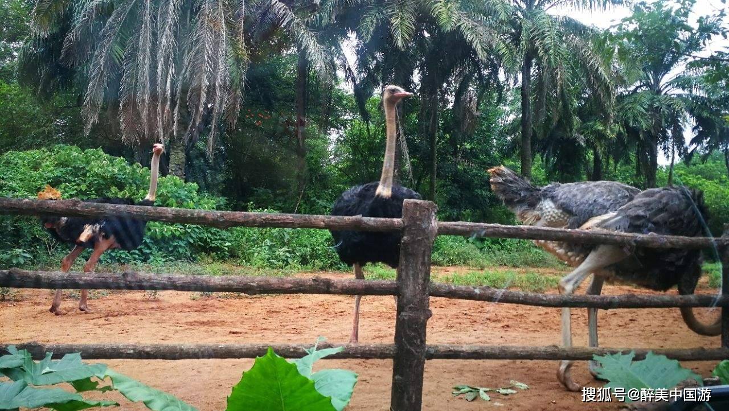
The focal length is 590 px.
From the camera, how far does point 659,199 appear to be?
12.7 ft

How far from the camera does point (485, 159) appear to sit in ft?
50.8

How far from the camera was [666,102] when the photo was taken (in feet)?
47.1

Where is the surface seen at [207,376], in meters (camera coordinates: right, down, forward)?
(-0.94, 1.02, 3.55)

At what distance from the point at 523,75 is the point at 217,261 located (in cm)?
939

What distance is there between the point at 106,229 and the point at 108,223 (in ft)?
0.71

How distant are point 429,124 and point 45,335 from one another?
37.7 ft

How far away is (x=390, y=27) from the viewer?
12312 mm

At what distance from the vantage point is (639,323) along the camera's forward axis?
5996mm

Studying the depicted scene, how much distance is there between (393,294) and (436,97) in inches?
456

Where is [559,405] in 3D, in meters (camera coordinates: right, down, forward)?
(1.08, 1.11, 3.29)

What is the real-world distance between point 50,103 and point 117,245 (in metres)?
10.4

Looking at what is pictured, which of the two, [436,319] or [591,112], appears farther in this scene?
[591,112]

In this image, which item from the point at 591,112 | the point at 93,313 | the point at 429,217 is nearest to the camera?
the point at 429,217

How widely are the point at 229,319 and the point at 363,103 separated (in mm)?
9465

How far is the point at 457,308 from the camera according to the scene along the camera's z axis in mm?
6559

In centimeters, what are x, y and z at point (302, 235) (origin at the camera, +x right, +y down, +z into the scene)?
(-96, 47, 912)

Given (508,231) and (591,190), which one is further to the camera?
(591,190)

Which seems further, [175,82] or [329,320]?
[175,82]

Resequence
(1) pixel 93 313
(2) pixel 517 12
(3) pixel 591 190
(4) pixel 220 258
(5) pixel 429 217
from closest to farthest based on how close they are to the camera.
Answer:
1. (5) pixel 429 217
2. (3) pixel 591 190
3. (1) pixel 93 313
4. (4) pixel 220 258
5. (2) pixel 517 12

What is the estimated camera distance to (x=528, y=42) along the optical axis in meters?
13.6

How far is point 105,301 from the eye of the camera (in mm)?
6094

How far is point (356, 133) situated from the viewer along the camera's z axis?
1437 centimetres
